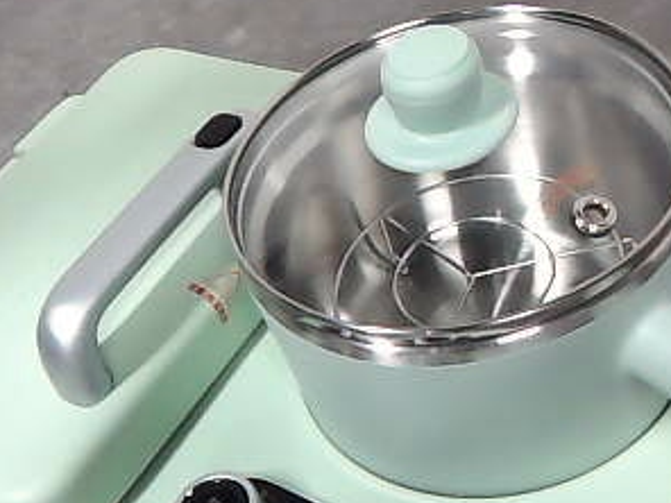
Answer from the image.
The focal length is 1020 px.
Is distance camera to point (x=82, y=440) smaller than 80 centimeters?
yes

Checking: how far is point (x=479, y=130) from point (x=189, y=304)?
14.9 centimeters

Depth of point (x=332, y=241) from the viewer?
37.2 centimeters

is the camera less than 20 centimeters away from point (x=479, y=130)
no

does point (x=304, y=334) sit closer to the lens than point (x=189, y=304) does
yes

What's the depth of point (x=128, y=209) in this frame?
40.1 centimeters

